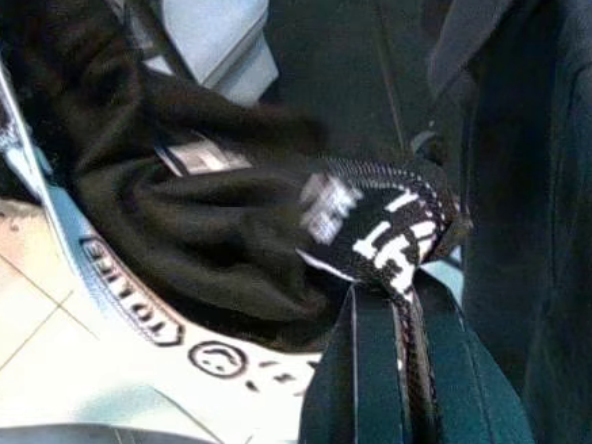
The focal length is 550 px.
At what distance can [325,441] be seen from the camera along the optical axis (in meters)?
0.068

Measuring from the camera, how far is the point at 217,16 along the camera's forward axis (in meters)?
0.886

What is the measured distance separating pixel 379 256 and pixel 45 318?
1.195 meters

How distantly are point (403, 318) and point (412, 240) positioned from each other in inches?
0.65

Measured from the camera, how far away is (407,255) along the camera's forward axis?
9.3 centimetres

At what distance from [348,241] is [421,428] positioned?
3.7 cm

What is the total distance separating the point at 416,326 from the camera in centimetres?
8.3

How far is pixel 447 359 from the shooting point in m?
0.076

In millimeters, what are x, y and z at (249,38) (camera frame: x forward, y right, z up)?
(908, -76, 307)

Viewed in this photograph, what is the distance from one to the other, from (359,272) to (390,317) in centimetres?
1.2

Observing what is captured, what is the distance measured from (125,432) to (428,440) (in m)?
0.434

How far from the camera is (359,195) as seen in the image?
0.344 ft

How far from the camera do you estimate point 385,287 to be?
90 millimetres

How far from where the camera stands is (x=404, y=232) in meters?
0.097

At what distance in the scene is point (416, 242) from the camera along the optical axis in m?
0.095

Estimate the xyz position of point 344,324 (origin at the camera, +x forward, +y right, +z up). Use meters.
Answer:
(0.084, 0.008, -0.016)

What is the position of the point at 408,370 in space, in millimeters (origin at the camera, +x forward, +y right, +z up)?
(77, 16, -21)
